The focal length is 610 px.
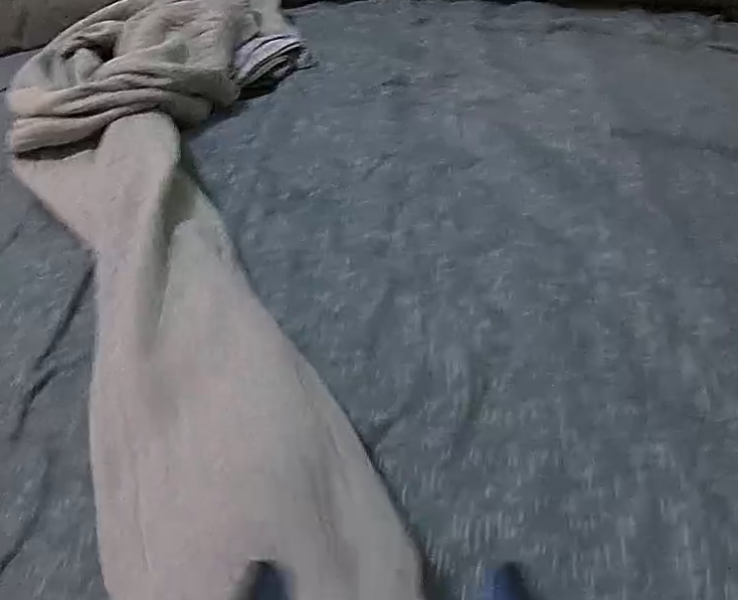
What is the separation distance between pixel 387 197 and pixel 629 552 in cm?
30.0

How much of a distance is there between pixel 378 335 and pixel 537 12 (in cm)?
63.6

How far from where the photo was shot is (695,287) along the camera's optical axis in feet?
1.17

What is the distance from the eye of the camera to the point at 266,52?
624 mm

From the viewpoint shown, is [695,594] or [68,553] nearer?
[695,594]

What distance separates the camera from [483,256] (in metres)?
0.39

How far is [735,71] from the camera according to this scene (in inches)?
24.23

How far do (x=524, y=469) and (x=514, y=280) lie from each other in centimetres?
13.6

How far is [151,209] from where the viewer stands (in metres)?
0.39

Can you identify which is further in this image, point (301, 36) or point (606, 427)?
point (301, 36)

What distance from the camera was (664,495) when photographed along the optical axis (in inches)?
9.97

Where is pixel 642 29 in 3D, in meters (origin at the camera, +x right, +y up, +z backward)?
(0.355, 0.382, -0.712)

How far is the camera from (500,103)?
0.55 metres

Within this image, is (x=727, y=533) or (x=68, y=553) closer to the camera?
(x=727, y=533)

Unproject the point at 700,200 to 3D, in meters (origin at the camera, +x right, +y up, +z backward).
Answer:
(0.256, 0.089, -0.428)

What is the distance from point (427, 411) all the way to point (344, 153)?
0.888ft

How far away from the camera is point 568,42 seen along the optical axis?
67.9 cm

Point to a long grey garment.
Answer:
[210,379]
